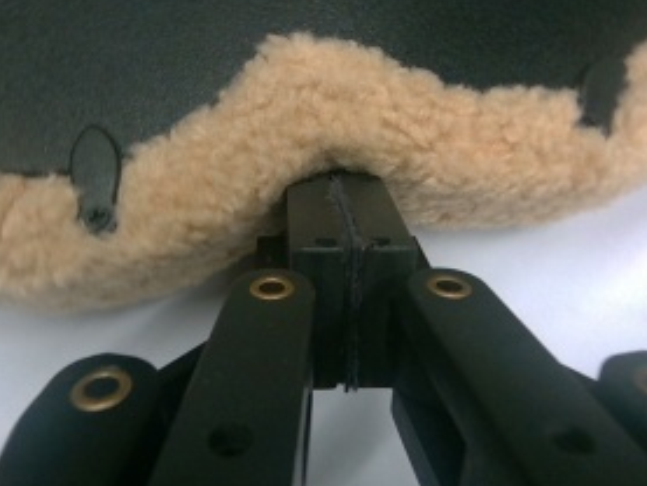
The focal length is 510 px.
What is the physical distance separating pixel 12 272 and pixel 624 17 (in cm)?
12.3

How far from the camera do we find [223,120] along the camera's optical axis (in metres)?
0.094

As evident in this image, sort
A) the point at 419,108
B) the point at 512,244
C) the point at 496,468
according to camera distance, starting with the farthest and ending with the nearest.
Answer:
the point at 512,244 → the point at 419,108 → the point at 496,468

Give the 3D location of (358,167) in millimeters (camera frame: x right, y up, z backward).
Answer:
(7, 15, -98)

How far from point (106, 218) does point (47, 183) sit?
1.3 cm

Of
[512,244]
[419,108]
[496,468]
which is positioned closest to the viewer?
[496,468]

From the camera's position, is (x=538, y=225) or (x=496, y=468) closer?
(x=496, y=468)

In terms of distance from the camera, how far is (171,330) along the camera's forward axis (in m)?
0.099

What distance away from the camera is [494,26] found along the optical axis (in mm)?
97

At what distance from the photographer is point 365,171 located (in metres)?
0.099

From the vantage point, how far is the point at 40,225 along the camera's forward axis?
8.7cm

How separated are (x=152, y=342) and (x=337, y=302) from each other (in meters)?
0.043

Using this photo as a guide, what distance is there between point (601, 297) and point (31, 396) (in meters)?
0.124

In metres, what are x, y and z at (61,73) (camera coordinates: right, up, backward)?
(-0.050, 0.032, -0.094)

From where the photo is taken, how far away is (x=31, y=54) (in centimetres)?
9.3

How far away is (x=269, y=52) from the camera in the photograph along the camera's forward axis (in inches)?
3.79

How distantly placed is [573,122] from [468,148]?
0.020 metres

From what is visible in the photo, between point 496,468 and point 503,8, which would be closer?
point 496,468

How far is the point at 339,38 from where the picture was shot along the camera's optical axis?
3.81 inches

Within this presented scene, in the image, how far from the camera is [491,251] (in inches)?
4.41

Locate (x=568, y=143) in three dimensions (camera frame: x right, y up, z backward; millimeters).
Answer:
(44, 18, -93)

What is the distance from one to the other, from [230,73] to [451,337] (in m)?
0.064

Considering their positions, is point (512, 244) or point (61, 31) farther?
point (512, 244)
